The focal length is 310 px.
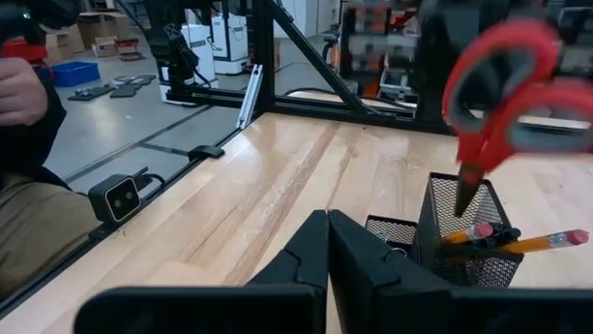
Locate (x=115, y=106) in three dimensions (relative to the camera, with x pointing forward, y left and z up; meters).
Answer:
(3.261, 1.909, 0.633)

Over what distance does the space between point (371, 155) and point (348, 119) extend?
15.1 cm

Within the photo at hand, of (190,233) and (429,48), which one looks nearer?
(429,48)

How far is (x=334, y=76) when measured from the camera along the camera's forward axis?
0.641 meters

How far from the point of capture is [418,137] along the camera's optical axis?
59.7 centimetres

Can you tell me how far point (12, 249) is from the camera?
0.472 meters

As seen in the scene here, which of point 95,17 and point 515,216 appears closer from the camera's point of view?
point 515,216

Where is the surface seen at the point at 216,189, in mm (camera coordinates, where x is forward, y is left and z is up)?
(444, 114, -32)

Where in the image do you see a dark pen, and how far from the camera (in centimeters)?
(489, 239), 20.4 centimeters

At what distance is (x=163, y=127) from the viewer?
9.184 feet

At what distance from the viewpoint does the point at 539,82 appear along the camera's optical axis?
0.150 m

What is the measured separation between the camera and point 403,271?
63mm

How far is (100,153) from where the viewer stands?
2.349m

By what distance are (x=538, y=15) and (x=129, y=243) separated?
1.336ft

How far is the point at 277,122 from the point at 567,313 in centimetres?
64.3

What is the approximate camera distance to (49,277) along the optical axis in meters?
0.306

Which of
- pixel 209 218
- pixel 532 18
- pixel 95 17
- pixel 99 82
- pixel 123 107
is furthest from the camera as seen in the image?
pixel 95 17

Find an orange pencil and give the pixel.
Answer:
(535, 244)

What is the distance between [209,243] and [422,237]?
0.222 m
